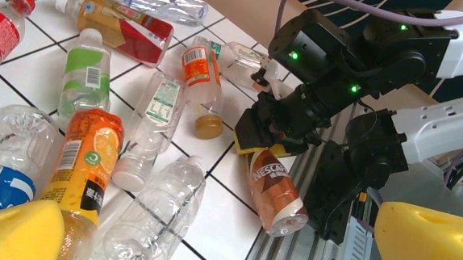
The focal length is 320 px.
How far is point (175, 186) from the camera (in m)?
0.346
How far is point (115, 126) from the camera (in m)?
0.357
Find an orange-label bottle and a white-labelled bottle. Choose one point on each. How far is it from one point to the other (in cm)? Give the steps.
Orange-label bottle: at (91, 147), depth ≈ 32.5 cm
White-labelled bottle: at (156, 116), depth ≈ 39.2 cm
Gap across the image ≈ 6.1 cm
Depth gap = 39.2 − 32.5 = 6.7 cm
Straight-line distance = √(gap across the image² + depth gap²) = √(6.1² + 6.7²) = 9.1 cm
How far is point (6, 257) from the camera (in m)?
0.071
